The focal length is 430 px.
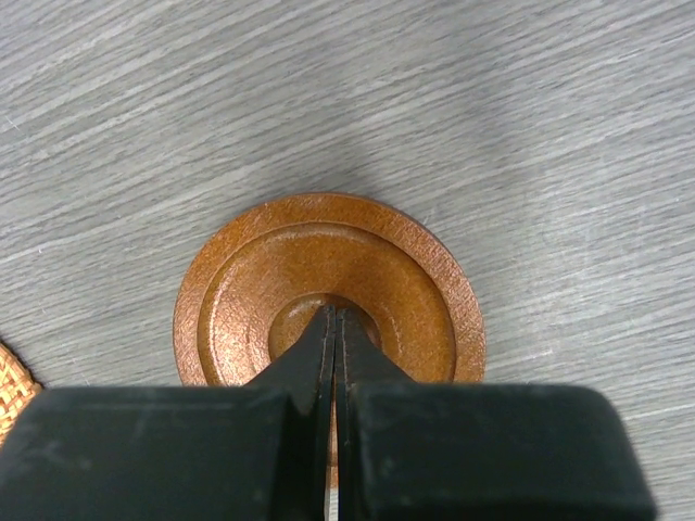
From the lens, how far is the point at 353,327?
0.393 ft

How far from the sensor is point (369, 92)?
13.7 cm

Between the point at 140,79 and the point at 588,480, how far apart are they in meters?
0.17

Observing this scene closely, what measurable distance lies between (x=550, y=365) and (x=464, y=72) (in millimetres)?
103

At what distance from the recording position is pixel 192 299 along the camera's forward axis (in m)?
0.15

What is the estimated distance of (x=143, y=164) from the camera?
0.15m

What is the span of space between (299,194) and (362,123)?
3.1cm

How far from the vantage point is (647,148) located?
129 mm

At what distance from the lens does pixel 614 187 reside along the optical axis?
0.13 m

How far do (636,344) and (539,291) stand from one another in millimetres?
38

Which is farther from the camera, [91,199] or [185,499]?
[91,199]

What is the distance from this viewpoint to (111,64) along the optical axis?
146 mm

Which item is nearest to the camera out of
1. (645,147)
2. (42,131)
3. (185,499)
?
(185,499)

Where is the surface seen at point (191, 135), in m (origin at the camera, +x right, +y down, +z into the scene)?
(-0.052, -0.045, 0.148)

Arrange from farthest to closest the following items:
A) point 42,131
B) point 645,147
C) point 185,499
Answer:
point 42,131, point 645,147, point 185,499

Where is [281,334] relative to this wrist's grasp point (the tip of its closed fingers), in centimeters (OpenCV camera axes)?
(-1.9, 0.7, 0.3)

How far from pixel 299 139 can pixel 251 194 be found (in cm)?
2.6

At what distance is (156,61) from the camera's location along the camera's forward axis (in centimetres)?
14.4

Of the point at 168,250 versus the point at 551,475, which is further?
the point at 168,250

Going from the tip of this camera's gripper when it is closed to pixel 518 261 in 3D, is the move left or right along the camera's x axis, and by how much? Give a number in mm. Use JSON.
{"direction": "right", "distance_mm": 61}

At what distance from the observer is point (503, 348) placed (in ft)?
0.49

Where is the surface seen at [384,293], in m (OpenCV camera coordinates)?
(0.014, 0.009, 0.143)

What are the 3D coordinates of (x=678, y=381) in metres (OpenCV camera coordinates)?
(0.115, 0.040, 0.144)

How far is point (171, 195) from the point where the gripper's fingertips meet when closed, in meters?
0.07

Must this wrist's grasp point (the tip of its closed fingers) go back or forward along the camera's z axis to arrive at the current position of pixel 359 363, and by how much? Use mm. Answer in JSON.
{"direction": "back", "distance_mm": 56}

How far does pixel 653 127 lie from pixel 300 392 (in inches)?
5.16
